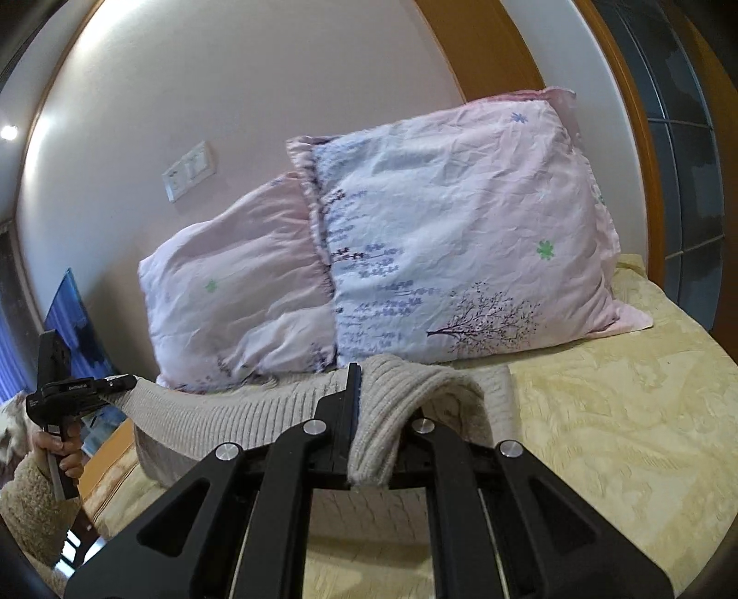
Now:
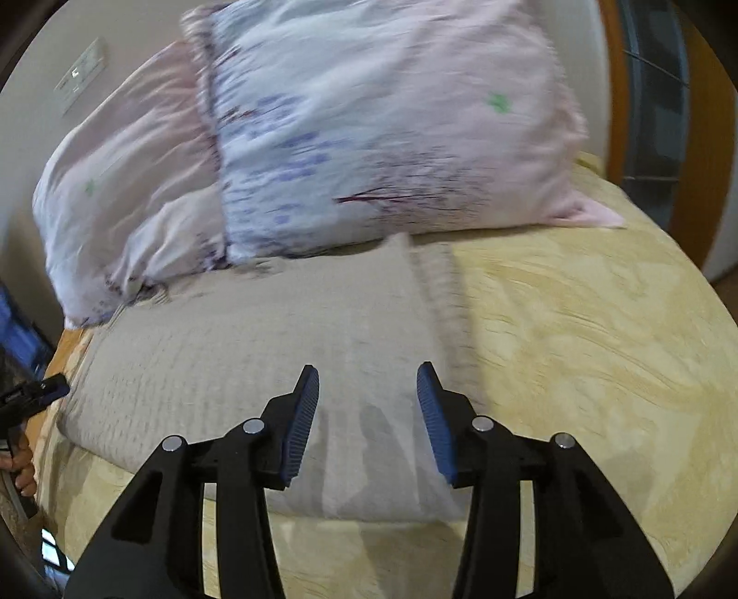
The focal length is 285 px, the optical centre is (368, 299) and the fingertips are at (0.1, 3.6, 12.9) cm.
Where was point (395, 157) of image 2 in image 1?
[470, 302]
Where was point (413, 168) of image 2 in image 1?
[482, 310]
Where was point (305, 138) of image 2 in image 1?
[404, 285]
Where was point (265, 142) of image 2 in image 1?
[373, 283]
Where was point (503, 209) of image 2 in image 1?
[549, 334]
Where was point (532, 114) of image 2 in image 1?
[571, 252]
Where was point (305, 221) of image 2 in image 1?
[403, 347]
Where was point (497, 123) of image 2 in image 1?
[544, 267]
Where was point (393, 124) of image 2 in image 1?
[468, 277]
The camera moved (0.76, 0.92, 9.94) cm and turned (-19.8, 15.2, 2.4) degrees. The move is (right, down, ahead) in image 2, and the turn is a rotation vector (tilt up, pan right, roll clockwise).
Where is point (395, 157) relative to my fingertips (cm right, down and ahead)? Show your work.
In image 1: (470, 302)
Lens distortion: too large to triangulate
Depth ≈ 21.9 cm
Right of the camera ≈ 2.3 cm
Down from the camera ≈ -12.0 cm
Offset = (right, down, depth) - fingertips = (2.3, -12.0, 21.9) - (0.1, 3.6, 12.9) = (2.2, -15.6, 9.0) cm
If I closed now, would that point be between the fingertips? no
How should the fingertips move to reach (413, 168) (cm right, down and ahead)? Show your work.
In image 1: (482, 310)
Lens distortion: too large to triangulate
Depth ≈ 22.2 cm
Right of the camera ≈ 3.8 cm
Down from the camera ≈ -11.2 cm
Offset = (right, down, depth) - fingertips = (3.8, -11.2, 22.2) - (0.1, 3.6, 12.9) = (3.7, -14.8, 9.3) cm
If I closed now, would that point be between the fingertips? no
